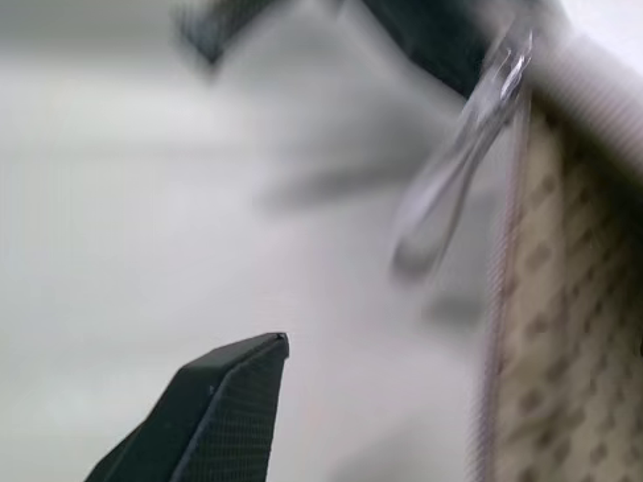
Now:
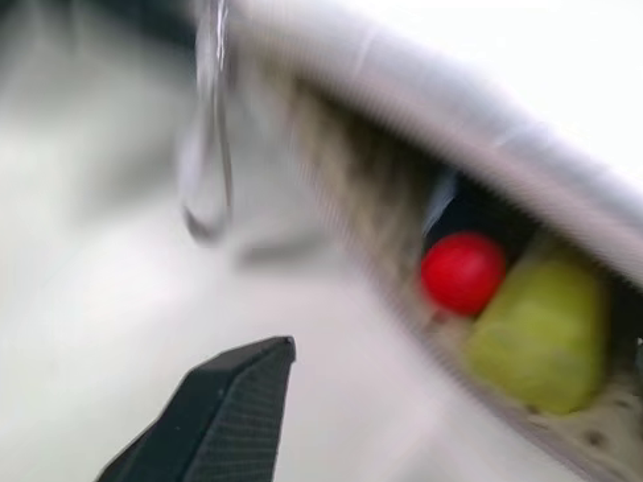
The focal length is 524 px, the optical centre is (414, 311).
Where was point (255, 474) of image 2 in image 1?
on the gripper
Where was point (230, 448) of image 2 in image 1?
on the gripper
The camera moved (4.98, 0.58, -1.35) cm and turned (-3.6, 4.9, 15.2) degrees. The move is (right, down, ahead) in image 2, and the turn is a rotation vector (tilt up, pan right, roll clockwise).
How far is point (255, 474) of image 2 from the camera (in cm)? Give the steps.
Match in image 1: it moves with the camera, so can't triangulate
Estimated depth: about 7.9 cm
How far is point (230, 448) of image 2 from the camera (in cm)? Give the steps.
Match in image 1: it moves with the camera, so can't triangulate
Estimated depth: about 7.0 cm
